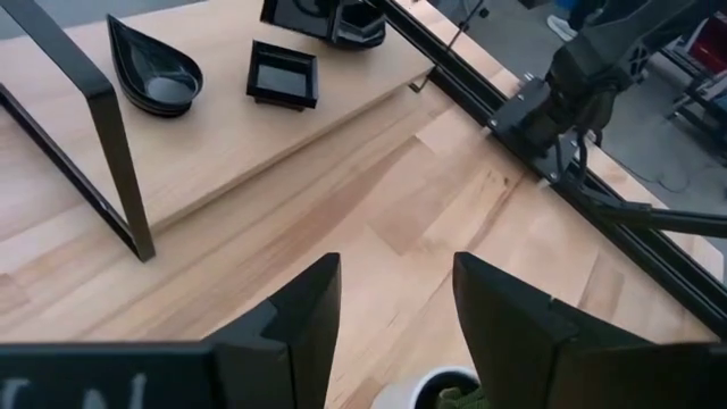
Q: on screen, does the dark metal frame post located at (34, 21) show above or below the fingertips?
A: Above.
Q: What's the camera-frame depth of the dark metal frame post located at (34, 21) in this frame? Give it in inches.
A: 5.5 inches.
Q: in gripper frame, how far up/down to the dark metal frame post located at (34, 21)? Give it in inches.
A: 3.0 inches up.
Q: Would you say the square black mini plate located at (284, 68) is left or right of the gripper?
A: Left.
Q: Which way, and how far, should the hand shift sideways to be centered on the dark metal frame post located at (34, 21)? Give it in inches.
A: 5.4 inches to the left.
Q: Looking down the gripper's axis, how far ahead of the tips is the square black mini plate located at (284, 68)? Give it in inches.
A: 11.1 inches.
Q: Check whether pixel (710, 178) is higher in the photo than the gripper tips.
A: Yes.
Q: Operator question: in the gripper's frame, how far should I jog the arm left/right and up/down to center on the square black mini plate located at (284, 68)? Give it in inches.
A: 3.5 inches to the left, then 2.4 inches up.
